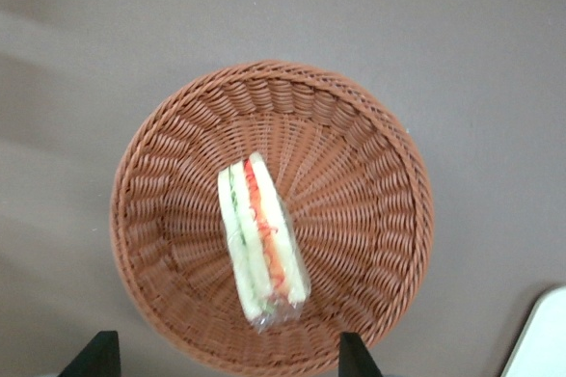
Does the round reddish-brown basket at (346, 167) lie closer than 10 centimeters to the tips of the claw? no
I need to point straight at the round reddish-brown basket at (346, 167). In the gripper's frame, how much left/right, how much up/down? right: 9.8 centimeters, up: 6.7 centimeters
